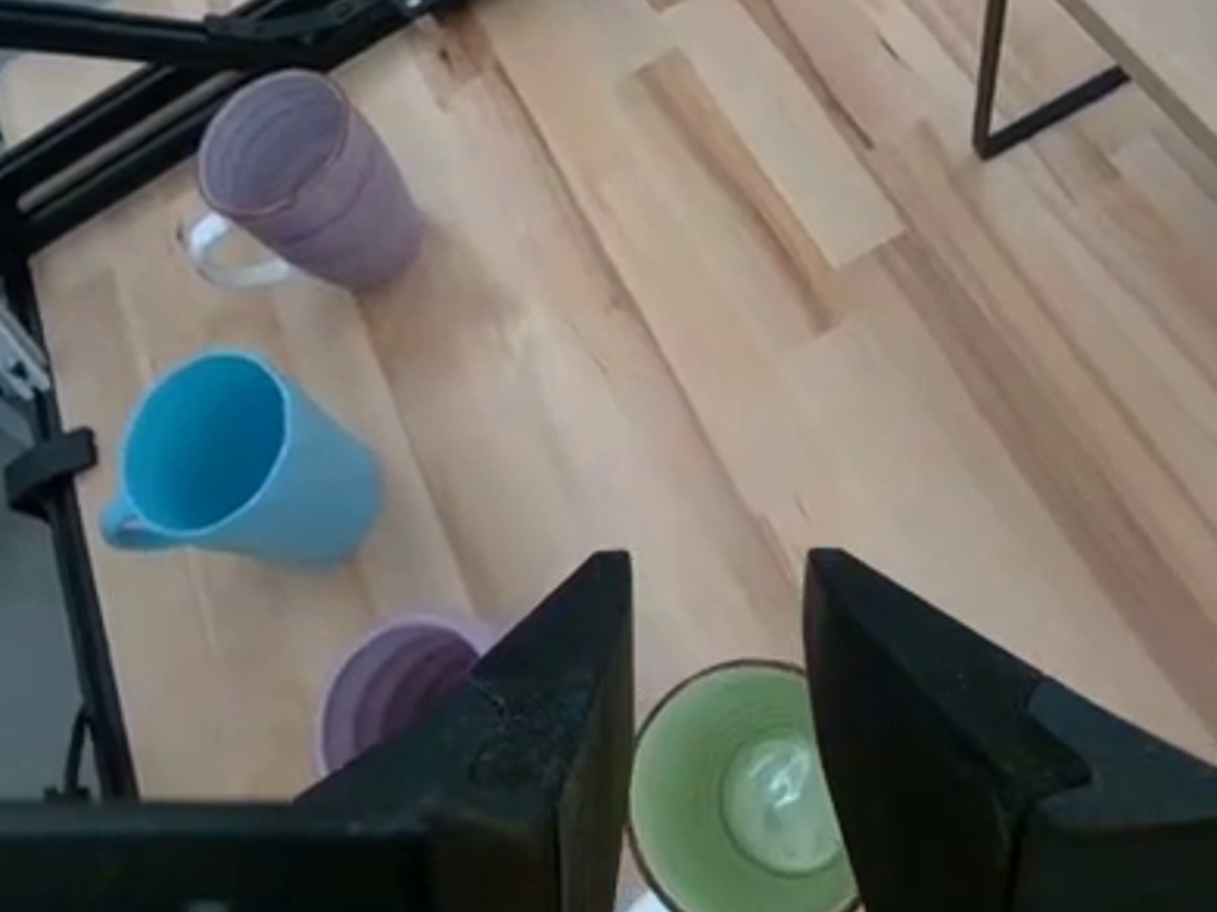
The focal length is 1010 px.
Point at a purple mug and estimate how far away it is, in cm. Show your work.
Pixel: (300, 172)
Edge pixels: (200, 180), (403, 180)
Size in pixels = 403 − 200 = 203 px
Real size ≈ 9.9 cm
Distance from the camera = focal length × real size ÷ size in pixels = 1010 × 9.9 ÷ 203 = 49.3 cm
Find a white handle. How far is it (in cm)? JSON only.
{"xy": [263, 272], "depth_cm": 56.0}
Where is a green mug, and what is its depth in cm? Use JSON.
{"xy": [736, 832], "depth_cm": 41.2}
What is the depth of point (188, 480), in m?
0.476
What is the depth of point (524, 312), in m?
0.543
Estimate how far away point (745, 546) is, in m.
0.463
